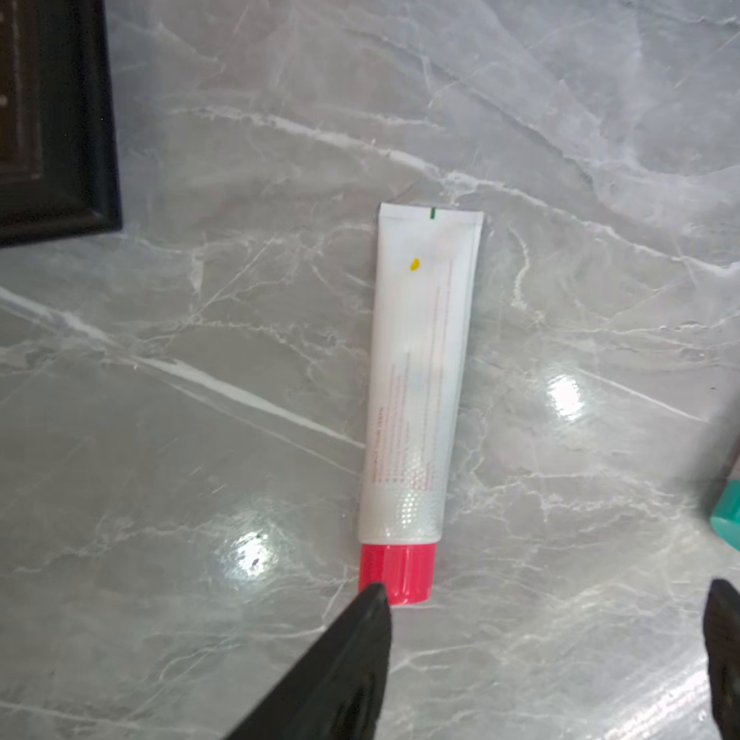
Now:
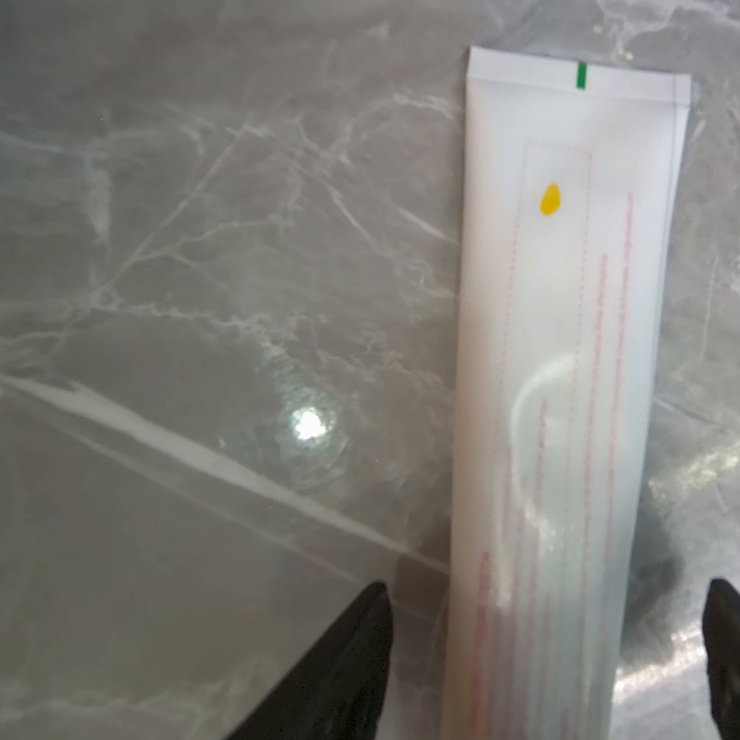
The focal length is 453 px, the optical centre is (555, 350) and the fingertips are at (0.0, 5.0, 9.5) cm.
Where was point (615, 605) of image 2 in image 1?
[446, 452]
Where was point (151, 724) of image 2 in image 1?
[201, 539]
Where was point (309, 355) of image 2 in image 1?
[298, 342]
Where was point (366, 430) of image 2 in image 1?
[326, 378]
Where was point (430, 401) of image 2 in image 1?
[360, 363]
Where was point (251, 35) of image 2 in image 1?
[277, 200]
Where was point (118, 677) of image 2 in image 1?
[184, 513]
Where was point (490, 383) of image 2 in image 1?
[385, 348]
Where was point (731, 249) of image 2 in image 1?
[510, 286]
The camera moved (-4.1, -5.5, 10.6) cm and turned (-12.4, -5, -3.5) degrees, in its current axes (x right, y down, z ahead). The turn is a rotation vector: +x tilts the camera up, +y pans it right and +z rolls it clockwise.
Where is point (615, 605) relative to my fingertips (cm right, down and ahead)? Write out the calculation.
Same point in image 1: (446, 452)
Lens distortion: small
With the camera's turn undone = (446, 452) rotated by (12.4, 5, 3.5) degrees = (486, 346)
Shift in y = 346 - 605 = -259 px
Pixels from centre = 346 - 350 = -4 px
Depth = (focal length * move down - pixels from centre * move ahead) / shift = (453 * (-5.5) - (-4) * 10.6) / (-259) = (-2491.5 - (-42.4)) / (-259) = -2449.1 / (-259) = 9.5 cm
Right of the camera: about 1.3 cm
Down from the camera: about 5.0 cm
Offset = (right, down, depth) - fingertips = (1.3, 5.0, 9.5) - (0.0, 5.0, 9.5) = (1.3, 0.0, 0.0) cm
Between the fingers? yes
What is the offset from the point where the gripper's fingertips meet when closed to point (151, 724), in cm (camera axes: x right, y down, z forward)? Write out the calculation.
Same point in image 1: (201, 539)
Lens distortion: small
With the camera's turn undone = (201, 539) rotated by (12.4, 5, 3.5) degrees = (271, 407)
Shift in y = 407 - 724 = -317 px
Pixels from centre = 407 - 350 = 57 px
Depth = (focal length * move down - pixels from centre * move ahead) / shift = (453 * (-5.5) - 57 * 10.6) / (-317) = (-2491.5 - 604.2) / (-317) = -3095.7 / (-317) = 9.8 cm
Right of the camera: about -8.7 cm
Down from the camera: about 7.6 cm
Offset = (right, down, depth) - fingertips = (-8.7, 7.6, 9.8) - (0.0, 5.0, 9.5) = (-8.7, 2.6, 0.3) cm
Between the fingers? no
